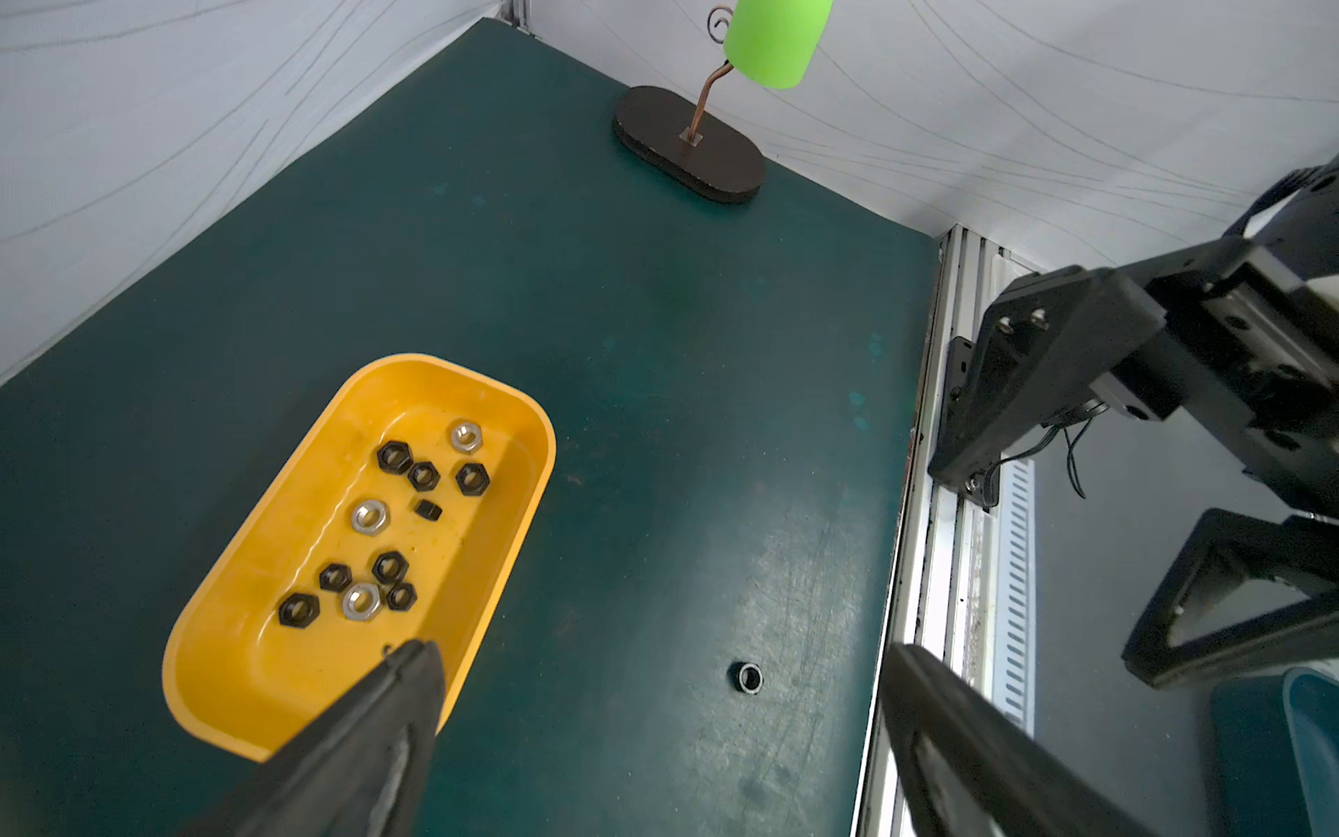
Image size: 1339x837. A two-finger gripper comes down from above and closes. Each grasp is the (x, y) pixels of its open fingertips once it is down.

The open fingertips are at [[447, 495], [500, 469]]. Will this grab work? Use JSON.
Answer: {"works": true}

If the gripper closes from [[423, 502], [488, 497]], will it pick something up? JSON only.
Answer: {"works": false, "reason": "slips"}

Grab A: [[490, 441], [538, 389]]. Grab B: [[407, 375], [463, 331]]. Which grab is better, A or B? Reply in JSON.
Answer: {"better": "A", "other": "finger_hits_object"}

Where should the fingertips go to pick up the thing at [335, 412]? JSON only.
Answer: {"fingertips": [[240, 518], [335, 516]]}

